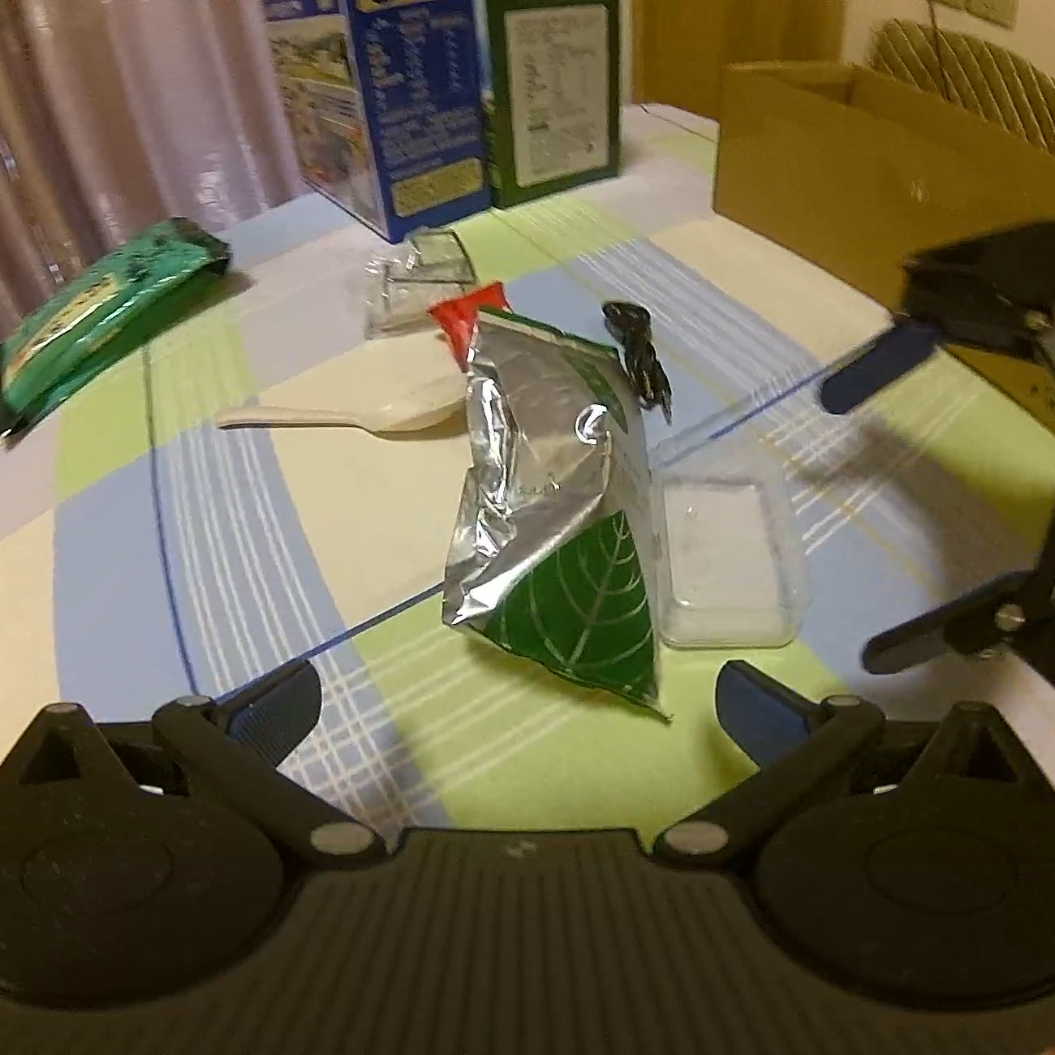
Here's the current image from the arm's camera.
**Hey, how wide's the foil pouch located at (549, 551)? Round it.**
The span of the foil pouch located at (549, 551) from edge to edge is 8 centimeters.

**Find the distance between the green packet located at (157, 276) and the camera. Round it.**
From the lens, the green packet located at (157, 276) is about 35 centimeters away.

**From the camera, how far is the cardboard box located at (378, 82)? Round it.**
The cardboard box located at (378, 82) lies at roughly 32 centimeters from the camera.

